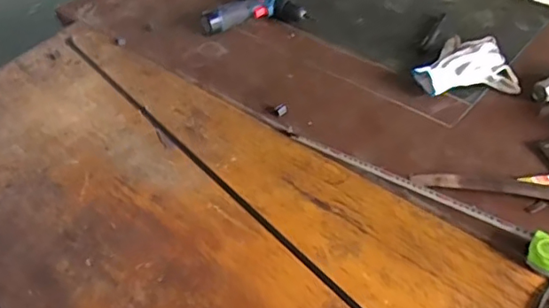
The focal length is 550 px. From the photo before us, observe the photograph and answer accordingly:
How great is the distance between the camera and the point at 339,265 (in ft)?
2.73

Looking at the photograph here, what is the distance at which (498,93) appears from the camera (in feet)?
3.51

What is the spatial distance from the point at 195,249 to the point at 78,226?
0.689ft

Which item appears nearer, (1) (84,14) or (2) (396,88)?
(2) (396,88)

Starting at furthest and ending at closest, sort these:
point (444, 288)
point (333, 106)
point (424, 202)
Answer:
1. point (333, 106)
2. point (424, 202)
3. point (444, 288)

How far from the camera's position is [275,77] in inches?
45.48

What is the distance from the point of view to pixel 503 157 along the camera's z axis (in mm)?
972

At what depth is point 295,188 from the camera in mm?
946

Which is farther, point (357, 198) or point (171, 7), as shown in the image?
point (171, 7)

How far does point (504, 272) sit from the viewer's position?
809 mm

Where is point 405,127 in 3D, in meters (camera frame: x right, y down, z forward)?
(0.241, -0.048, 1.034)

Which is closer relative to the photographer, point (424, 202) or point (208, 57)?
point (424, 202)

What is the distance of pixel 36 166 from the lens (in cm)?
101.3

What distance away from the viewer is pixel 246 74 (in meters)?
1.17

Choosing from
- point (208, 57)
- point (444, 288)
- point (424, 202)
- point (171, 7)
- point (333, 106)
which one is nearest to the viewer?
point (444, 288)

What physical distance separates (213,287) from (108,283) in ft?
0.54

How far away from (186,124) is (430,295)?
54.1cm

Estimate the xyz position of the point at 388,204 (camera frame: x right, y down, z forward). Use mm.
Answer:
(187, 85, 910)

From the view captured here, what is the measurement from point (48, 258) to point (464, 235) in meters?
0.66

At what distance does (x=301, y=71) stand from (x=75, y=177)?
0.50 meters

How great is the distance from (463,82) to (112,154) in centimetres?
67.1

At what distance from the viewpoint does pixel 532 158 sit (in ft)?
3.15

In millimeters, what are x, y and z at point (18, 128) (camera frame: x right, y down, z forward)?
(-515, -50, 1092)
